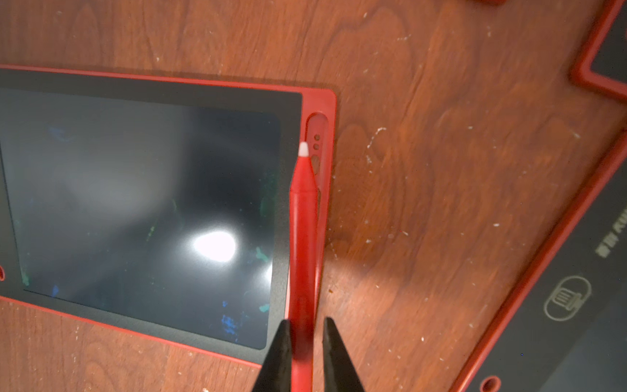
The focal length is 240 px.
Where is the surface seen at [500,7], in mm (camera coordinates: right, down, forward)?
(69, -65, 90)

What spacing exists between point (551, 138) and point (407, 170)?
2.14 inches

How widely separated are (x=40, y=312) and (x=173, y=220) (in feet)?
0.428

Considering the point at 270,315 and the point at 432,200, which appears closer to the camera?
the point at 432,200

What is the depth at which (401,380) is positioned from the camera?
0.419 feet

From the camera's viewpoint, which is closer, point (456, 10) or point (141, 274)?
point (456, 10)

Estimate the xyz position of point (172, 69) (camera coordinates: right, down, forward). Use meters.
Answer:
(-0.066, -0.055, 0.114)

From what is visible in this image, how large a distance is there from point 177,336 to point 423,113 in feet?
0.565

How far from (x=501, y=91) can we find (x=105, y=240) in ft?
0.675

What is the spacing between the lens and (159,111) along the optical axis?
0.118 meters

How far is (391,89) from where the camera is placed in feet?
0.332

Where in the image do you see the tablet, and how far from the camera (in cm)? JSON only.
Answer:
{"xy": [142, 91], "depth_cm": 11.7}

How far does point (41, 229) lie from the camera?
144 millimetres

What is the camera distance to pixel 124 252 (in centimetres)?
13.7

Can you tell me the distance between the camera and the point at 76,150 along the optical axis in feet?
0.423

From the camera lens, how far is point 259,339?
5.34 inches

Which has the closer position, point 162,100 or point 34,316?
point 162,100

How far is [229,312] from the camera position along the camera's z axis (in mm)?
135
